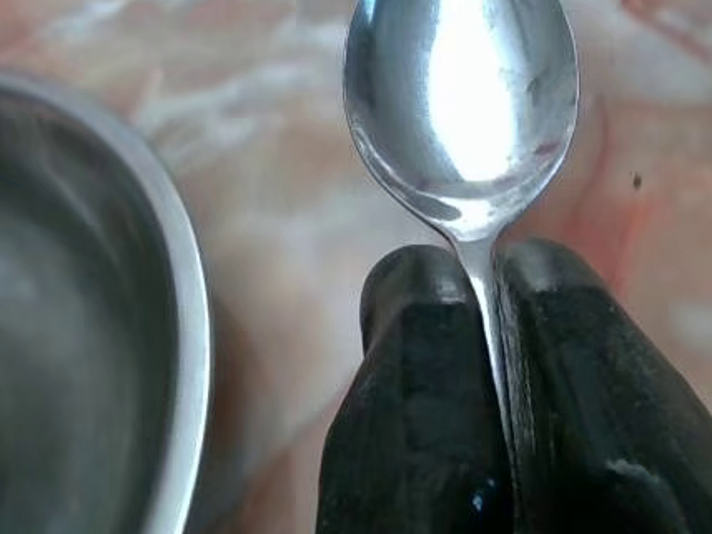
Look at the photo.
> Compute the norm of the vector from the spot at pixel (295, 257) to the shiny spoon @ (463, 65). In meters, please.
0.062
> distance from camera to the shiny spoon @ (463, 65)? In meters, please.
0.113
> Can you tell me which is farther away, the spot at pixel (295, 257) or the spot at pixel (160, 98)?
spot at pixel (160, 98)
> What's the range from the camera to the spot at pixel (115, 163)? In meters, please.
0.137
> How far does the camera sit from the spot at pixel (113, 341)? In meters, please.
0.142
> What's the distance to the spot at pixel (614, 257) from the camera position? In meters, please.
0.145
